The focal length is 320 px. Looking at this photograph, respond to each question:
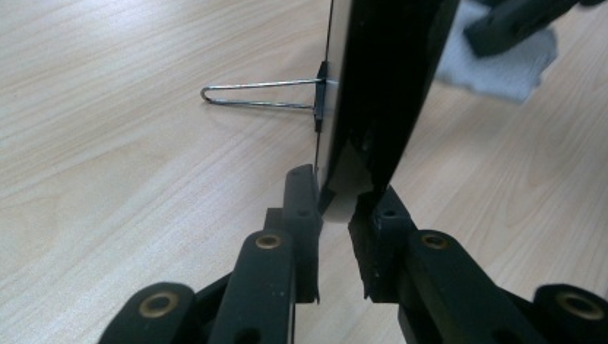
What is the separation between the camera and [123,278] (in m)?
0.144

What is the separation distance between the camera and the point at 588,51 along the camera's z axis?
31.6cm

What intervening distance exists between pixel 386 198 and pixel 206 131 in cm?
13.1

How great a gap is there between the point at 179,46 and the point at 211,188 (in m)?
0.102

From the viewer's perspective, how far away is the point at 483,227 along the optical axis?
201mm

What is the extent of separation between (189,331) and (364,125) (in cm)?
5.0

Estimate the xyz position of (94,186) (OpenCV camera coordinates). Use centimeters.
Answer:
(-10.6, 0.7, 15.8)

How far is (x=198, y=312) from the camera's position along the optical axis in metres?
0.062

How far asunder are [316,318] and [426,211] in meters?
0.093

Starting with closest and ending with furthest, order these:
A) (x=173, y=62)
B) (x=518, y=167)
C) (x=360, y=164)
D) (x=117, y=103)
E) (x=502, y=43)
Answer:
(x=360, y=164) < (x=502, y=43) < (x=117, y=103) < (x=173, y=62) < (x=518, y=167)

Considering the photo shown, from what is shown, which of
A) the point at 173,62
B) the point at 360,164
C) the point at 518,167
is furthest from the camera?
the point at 518,167

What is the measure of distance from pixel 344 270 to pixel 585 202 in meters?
0.194

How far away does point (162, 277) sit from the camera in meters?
0.148

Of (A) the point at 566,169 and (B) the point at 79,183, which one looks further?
(A) the point at 566,169

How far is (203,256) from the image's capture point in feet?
0.512

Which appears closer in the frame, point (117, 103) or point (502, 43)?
point (502, 43)

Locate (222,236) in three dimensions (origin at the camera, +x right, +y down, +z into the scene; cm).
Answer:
(-4.2, 3.3, 16.2)

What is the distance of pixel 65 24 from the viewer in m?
0.193

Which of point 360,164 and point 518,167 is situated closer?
point 360,164

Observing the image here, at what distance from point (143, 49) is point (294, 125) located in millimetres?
107

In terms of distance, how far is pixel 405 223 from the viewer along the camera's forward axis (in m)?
0.077

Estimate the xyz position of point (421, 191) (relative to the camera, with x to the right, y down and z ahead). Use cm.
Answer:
(7.5, 1.2, 20.2)

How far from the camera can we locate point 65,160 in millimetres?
160
